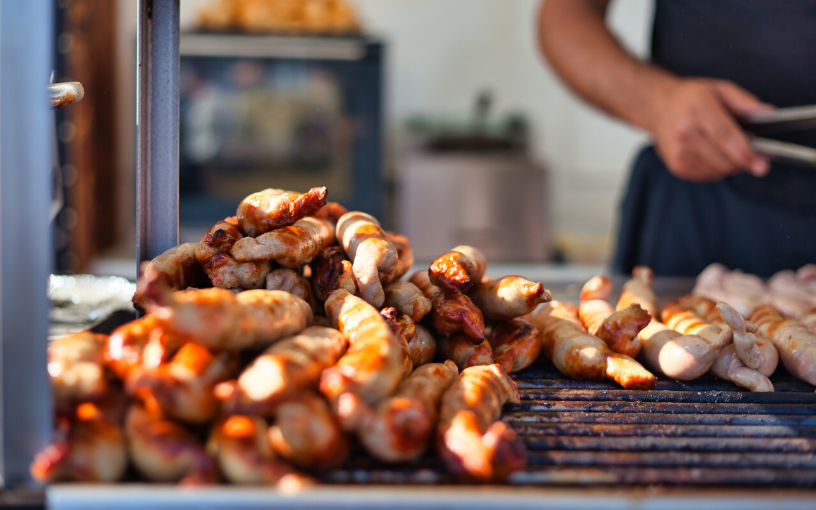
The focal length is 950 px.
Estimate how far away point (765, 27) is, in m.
1.371
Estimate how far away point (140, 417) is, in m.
0.707
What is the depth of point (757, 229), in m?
1.415
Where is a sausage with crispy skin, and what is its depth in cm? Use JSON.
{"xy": [234, 317], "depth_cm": 72.1}
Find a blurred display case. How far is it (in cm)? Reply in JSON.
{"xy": [276, 122], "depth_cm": 220.8}
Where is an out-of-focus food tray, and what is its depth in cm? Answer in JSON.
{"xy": [87, 302], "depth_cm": 106.0}
